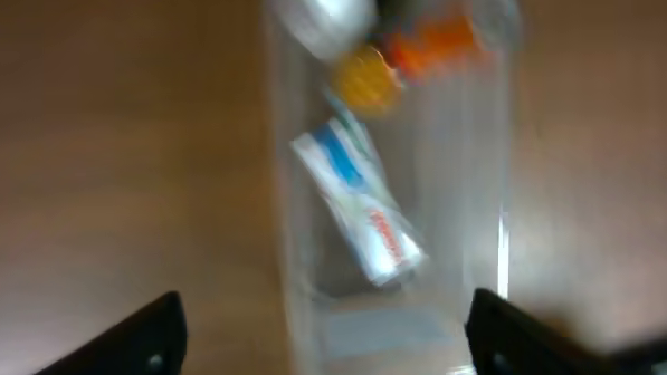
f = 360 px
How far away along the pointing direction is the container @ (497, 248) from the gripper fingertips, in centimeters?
21.0
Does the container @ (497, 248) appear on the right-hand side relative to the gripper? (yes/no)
Yes
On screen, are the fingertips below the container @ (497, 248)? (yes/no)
Yes
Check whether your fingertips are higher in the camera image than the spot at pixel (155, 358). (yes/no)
Yes
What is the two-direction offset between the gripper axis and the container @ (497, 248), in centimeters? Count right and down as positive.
15.9, 13.6
